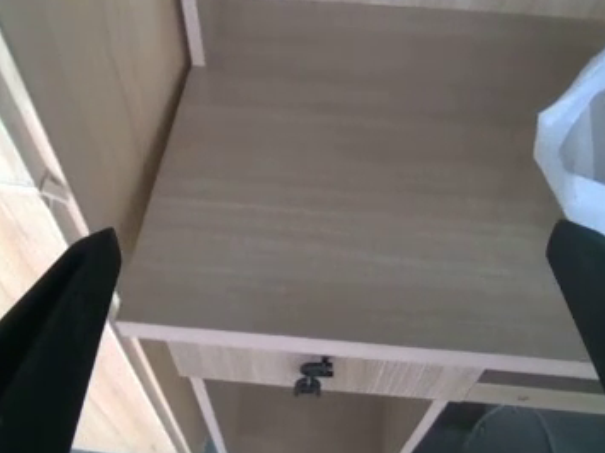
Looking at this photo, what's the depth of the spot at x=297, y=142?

57.3 cm.

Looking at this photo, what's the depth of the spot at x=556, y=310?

46.7 cm.

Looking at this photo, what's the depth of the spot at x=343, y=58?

66.0 cm.

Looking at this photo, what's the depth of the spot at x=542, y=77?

65.8 cm.

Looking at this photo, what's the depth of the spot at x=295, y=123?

58.9 cm.

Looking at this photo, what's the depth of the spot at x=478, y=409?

113.1 cm.

